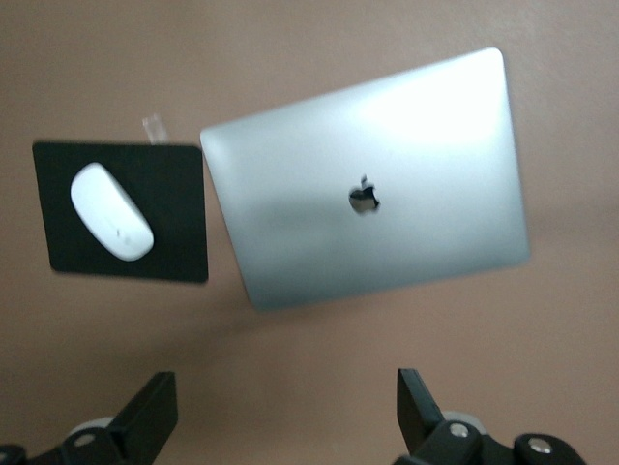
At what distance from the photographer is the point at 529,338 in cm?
40.6

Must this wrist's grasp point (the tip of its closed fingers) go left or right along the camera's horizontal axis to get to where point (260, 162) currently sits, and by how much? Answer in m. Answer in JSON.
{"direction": "left", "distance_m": 0.044}

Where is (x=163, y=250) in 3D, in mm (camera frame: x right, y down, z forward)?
(-174, 16, 438)

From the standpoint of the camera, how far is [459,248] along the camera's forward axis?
0.386m

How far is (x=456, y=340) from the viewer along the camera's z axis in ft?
1.369

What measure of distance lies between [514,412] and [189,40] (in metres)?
0.541

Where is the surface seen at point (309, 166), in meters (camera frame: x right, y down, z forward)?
(-0.003, -0.072, 0.386)

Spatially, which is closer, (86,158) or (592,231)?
(592,231)

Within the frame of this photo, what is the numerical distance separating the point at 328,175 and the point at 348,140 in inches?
1.58

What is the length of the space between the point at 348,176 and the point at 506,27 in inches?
7.68

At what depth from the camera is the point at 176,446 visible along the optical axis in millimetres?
507

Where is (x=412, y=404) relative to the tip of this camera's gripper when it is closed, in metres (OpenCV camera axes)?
(0.044, -0.007, -0.040)

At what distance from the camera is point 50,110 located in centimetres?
41.5

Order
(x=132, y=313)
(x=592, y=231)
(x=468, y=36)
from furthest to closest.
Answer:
(x=132, y=313) → (x=592, y=231) → (x=468, y=36)

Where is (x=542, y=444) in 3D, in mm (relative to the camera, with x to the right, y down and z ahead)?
(58, 53, 95)

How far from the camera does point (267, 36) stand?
0.367 metres

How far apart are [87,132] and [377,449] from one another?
50.9cm

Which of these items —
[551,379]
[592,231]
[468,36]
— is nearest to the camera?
[468,36]

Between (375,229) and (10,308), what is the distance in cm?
48.4

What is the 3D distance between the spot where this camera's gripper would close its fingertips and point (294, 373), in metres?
0.309

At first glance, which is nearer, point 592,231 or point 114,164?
point 592,231

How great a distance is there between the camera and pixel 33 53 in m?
0.401

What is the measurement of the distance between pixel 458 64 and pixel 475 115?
50 mm

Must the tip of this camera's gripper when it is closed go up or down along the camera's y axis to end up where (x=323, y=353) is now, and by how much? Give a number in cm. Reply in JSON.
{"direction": "down", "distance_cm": 7.5}

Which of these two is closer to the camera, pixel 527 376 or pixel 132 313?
pixel 527 376

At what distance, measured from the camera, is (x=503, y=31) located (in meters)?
0.339

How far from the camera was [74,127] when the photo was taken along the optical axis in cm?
41.6
